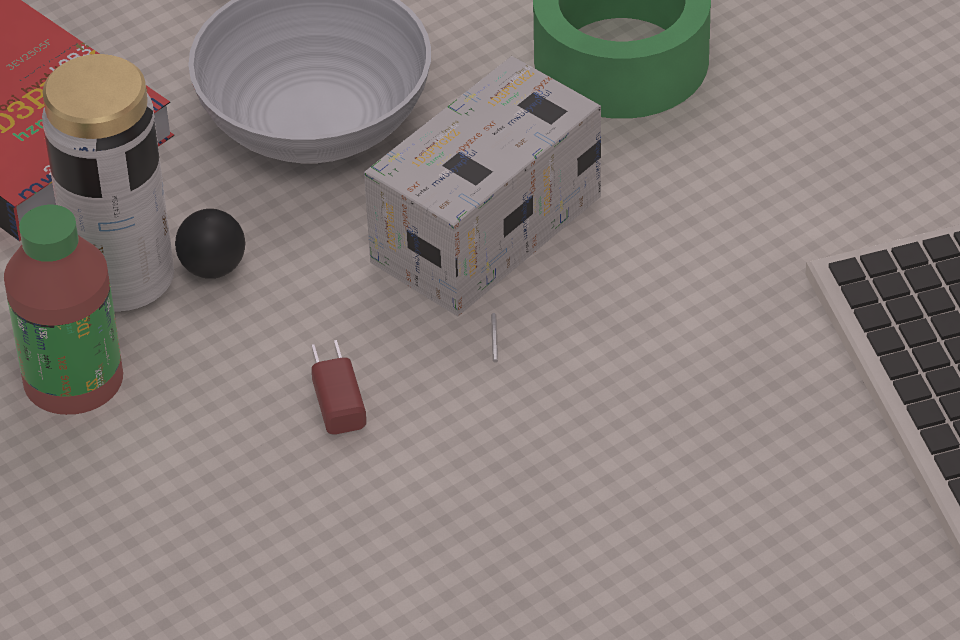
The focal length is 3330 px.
depth from camera for point <811, 579>
A rough figure will do.
Answer:
Roughly 1.7 metres.
Looking at this photo, what's the depth of point <307, 154>? A rough figure will do.
Answer:
Roughly 1.9 metres.
Could you check if the ball at <210, 243> is closer to the camera than 1 metre?
Answer:
No.
How far does the bowl at <310, 74> lie from the point of view of this shot? A rough figure will do.
Answer:
Roughly 2.0 metres.
camera to point <942, 444> distance pls
A rough figure will do.
Answer:
Roughly 1.8 metres.
Give me the depth of point <572, 306>. A rough figure will do.
Answer:
Roughly 1.9 metres.
